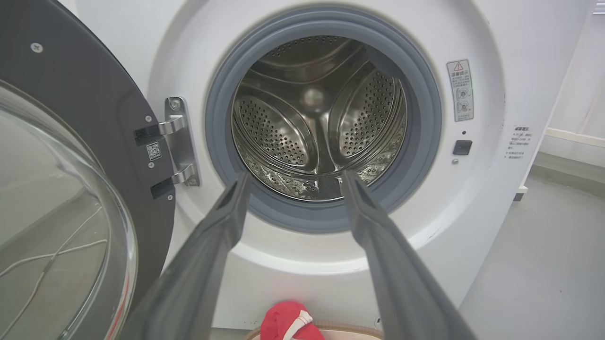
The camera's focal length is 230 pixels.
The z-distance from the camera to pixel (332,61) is 25.2 inches.
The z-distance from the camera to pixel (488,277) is 26.7 inches.
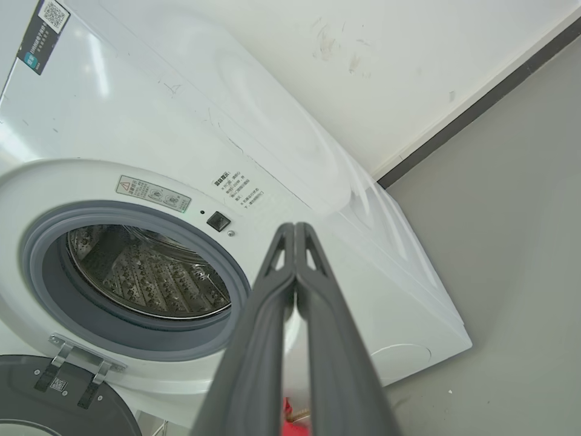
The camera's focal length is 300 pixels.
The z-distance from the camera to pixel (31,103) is 11.0 inches.
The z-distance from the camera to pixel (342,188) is 20.4 inches.
